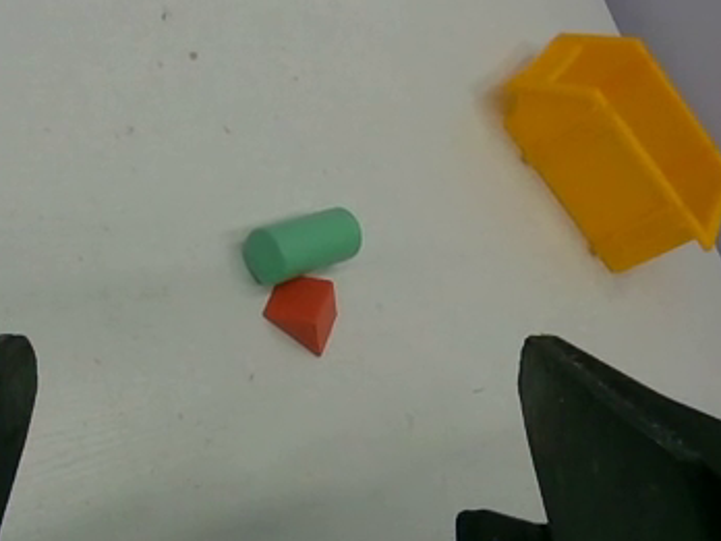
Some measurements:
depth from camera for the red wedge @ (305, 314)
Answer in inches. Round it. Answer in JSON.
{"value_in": 16}
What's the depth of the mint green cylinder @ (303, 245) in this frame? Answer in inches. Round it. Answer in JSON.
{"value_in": 16}
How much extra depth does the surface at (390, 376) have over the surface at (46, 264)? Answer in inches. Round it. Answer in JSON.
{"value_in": 4}
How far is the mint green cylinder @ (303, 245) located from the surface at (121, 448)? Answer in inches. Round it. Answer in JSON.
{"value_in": 5}
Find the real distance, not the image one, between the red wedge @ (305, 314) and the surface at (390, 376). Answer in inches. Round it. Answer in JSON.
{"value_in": 3}
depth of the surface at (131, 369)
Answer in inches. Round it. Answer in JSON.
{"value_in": 14}
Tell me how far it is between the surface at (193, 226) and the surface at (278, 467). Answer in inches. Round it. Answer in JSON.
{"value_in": 5}
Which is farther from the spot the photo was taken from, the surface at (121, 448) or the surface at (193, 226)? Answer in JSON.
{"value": "surface at (193, 226)"}
